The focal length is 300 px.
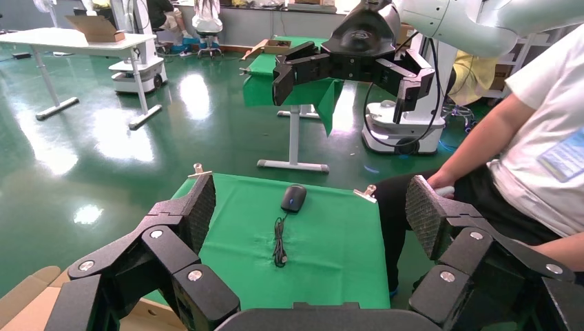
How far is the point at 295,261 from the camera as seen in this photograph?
0.666m

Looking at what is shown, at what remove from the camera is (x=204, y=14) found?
413.7 centimetres

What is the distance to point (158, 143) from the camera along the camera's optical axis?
90.85 inches

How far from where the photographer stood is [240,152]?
88.61 inches

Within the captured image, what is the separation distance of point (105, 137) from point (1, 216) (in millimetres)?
912

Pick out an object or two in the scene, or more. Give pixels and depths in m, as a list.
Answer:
- mouse (293,197): 0.808 m

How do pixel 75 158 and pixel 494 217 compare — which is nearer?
pixel 494 217

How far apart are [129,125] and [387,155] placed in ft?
6.970

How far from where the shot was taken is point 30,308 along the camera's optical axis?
22.23 inches

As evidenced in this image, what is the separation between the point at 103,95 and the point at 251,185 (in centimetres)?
293.9

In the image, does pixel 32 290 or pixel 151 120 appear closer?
pixel 32 290

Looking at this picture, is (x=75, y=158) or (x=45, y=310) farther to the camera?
(x=75, y=158)

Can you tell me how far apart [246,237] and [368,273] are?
289 mm

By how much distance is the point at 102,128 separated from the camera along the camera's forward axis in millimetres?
2453

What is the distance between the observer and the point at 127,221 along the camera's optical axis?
5.264ft

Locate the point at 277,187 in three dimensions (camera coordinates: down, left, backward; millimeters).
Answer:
(53, 45, -875)

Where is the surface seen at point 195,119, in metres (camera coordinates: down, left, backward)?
(-0.444, 0.868, -2.687)

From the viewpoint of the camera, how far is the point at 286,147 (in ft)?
7.671
